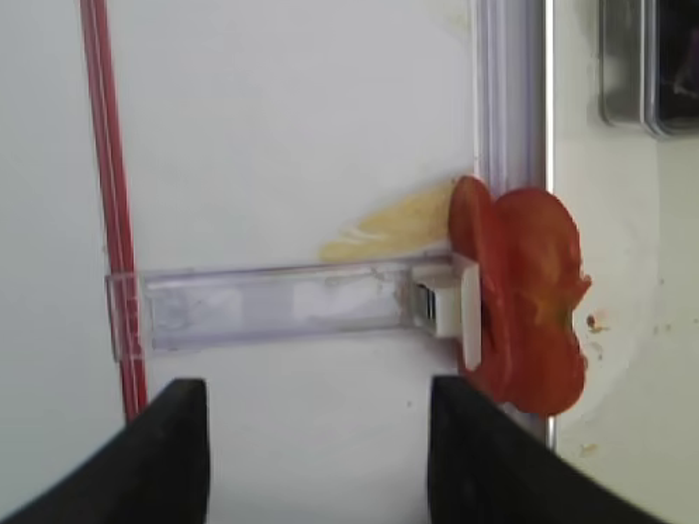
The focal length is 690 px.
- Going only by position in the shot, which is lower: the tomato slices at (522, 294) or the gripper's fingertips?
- In the shot, the gripper's fingertips appear lower than the tomato slices at (522, 294).
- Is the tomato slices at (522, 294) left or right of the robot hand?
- Right, I think.
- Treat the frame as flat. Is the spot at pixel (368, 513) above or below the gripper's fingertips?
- The spot at pixel (368, 513) appears below the gripper's fingertips in the frame.
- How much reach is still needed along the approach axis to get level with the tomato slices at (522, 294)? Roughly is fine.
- Roughly 6 in ahead of the tips.
